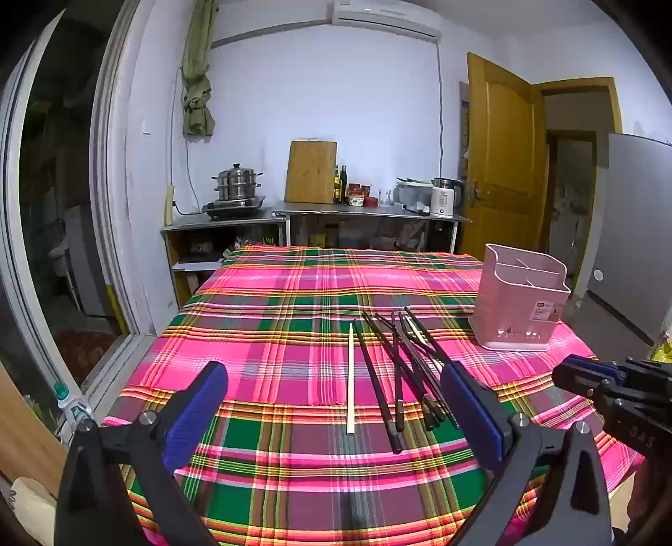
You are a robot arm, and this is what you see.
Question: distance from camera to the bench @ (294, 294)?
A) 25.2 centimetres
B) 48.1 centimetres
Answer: B) 48.1 centimetres

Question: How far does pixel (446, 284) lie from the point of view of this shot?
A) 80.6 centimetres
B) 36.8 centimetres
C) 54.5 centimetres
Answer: C) 54.5 centimetres

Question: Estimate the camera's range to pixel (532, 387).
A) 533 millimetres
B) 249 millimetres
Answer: B) 249 millimetres

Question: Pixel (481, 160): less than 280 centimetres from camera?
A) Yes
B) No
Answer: A) Yes

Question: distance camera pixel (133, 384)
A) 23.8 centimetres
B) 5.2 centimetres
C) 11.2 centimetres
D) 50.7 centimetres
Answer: A) 23.8 centimetres

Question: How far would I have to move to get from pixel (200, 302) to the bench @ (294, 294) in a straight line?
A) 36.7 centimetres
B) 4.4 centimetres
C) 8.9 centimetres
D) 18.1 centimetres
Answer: D) 18.1 centimetres

